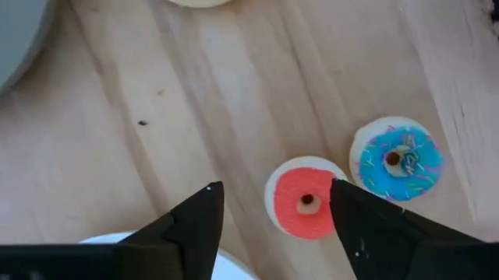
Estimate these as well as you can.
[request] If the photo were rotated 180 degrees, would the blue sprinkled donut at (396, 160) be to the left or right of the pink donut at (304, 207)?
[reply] left
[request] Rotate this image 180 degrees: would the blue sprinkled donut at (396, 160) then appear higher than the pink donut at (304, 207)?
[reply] no
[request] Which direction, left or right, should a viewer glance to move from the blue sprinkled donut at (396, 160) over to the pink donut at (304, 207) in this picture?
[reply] left
